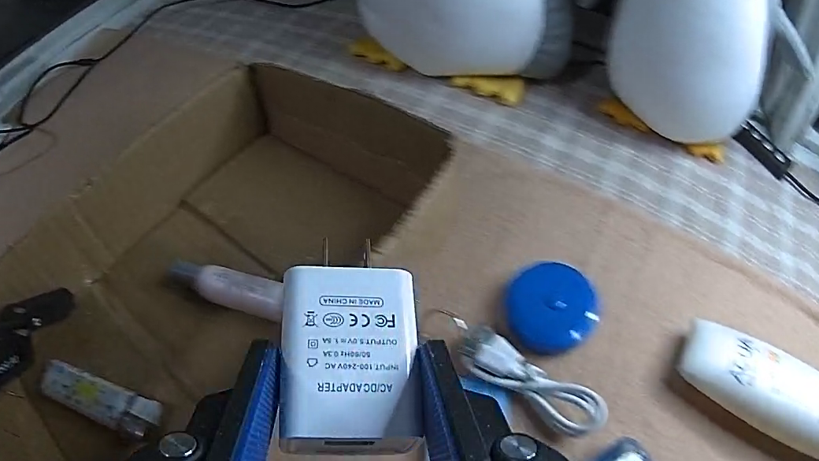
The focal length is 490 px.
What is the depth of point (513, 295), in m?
0.23
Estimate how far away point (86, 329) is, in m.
0.26
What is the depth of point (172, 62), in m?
0.45
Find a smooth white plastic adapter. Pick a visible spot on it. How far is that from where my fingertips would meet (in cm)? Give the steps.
Where the fingertips would meet: pixel (350, 362), depth ~ 12.9 cm
Smooth white plastic adapter: pixel (349, 357), depth ~ 11.4 cm
Ahead = object depth - fingertip depth = 11.4 - 12.9 = -1.5 cm
Right of the fingertips ~ 0.0 cm
Down from the fingertips ~ -0.6 cm
Total distance = sqrt(ahead**2 + right**2 + down**2) = sqrt((-1.5)**2 + 0.0**2 + (-0.6)**2) = 1.6 cm
